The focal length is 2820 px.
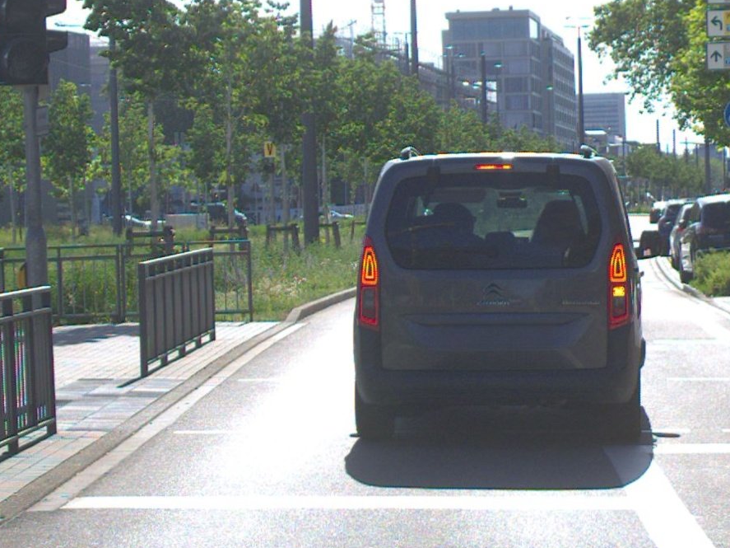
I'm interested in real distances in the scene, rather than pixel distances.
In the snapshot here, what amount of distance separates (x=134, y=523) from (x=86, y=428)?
5.14 meters

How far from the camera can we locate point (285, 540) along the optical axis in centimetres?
1271

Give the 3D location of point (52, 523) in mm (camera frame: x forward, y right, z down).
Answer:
(13342, -1475, 1169)

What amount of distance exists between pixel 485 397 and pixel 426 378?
38 centimetres

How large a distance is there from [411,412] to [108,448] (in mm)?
1860

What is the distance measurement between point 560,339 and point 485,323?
1.50 ft

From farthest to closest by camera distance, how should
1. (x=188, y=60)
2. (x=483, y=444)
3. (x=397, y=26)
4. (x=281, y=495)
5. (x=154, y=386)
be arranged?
(x=397, y=26), (x=188, y=60), (x=154, y=386), (x=483, y=444), (x=281, y=495)

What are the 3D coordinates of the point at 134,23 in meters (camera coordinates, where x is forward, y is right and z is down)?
(36.73, -3.00, -3.23)

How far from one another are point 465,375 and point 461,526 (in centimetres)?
358

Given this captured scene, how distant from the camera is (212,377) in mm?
23779

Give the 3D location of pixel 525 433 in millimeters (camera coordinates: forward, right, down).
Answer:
(18443, 1053, 1031)

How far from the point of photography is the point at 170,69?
120 feet

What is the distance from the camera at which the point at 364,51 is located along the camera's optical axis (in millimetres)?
68052

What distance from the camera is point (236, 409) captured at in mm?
20277

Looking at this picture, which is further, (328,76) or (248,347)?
(328,76)

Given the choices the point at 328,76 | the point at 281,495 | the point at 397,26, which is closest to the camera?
the point at 281,495

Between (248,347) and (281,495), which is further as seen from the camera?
(248,347)

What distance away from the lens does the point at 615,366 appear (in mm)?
16730

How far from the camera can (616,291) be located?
54.8ft

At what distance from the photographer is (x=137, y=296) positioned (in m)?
34.9

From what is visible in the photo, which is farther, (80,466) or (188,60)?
(188,60)

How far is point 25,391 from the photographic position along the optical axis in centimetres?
1642

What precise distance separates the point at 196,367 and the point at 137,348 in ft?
10.2
